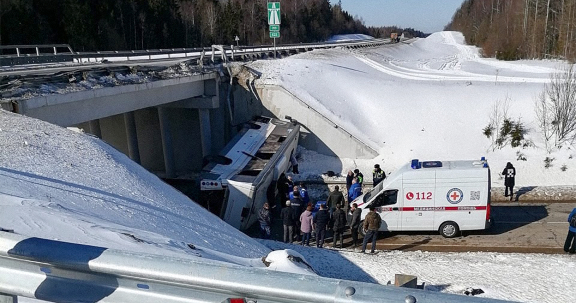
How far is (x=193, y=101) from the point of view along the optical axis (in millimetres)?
22828

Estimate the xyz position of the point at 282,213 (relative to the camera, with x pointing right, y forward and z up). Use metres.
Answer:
(-0.15, 12.70, -1.80)

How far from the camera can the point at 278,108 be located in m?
24.2

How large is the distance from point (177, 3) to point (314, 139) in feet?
192

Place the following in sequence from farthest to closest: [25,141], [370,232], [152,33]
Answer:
[152,33] → [370,232] → [25,141]

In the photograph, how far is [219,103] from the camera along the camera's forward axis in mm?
24547

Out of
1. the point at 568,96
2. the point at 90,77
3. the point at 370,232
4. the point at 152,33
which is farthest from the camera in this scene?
the point at 152,33

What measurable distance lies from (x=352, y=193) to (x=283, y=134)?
603 centimetres

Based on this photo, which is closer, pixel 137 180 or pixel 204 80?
pixel 137 180

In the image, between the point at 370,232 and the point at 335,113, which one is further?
the point at 335,113

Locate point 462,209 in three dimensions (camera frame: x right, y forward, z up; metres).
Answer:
(5.12, 12.89, -1.71)

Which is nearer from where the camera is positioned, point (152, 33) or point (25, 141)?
point (25, 141)

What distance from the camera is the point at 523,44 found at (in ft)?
183

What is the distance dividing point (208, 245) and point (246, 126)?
14.7m

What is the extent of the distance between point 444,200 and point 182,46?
57197 mm

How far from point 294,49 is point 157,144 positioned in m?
21.8

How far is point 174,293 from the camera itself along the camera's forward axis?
6.95 ft

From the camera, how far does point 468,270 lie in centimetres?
916

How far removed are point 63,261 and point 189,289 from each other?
2.10 ft

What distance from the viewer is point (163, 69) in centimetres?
2089

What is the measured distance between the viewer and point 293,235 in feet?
44.0

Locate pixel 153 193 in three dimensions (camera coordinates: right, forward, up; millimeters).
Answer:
(-2842, 9266, -895)

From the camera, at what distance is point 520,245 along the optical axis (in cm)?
1267
